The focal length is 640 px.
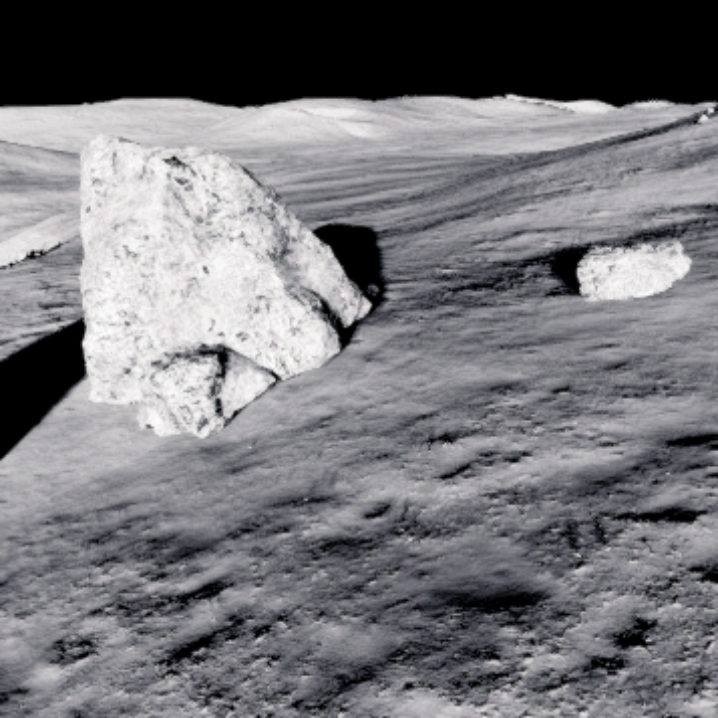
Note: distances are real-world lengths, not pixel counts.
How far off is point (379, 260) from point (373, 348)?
40.5 feet

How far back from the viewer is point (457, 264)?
22847mm

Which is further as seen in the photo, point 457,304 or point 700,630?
point 457,304

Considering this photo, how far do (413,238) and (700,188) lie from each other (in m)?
13.6

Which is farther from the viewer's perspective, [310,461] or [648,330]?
[648,330]

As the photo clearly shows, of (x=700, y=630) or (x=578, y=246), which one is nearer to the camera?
(x=700, y=630)

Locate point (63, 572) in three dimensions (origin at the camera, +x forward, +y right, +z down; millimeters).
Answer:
(10401, -4253, 3128)

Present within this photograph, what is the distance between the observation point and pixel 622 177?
33.3 meters

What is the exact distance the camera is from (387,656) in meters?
6.35

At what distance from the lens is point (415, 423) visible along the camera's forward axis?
37.8 ft

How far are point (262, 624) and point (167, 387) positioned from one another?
6.86 meters

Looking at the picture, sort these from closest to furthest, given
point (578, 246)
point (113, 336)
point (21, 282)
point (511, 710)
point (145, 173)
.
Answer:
1. point (511, 710)
2. point (113, 336)
3. point (145, 173)
4. point (578, 246)
5. point (21, 282)

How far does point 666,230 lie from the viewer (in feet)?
70.0

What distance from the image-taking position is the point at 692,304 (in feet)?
45.2

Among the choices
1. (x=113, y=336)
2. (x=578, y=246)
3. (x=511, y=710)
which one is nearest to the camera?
(x=511, y=710)

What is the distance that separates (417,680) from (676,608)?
2.56 m

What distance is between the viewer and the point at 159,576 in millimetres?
9391

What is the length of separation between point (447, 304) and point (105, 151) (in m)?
9.46

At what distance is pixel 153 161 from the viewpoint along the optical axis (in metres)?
15.8

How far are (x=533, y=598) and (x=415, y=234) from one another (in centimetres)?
2816

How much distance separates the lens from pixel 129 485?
13.0 meters

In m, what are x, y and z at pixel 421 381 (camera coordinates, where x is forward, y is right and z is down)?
(13.28, 1.35, 0.45)

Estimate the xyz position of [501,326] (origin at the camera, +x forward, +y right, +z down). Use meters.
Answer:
(15.32, 3.53, -0.79)
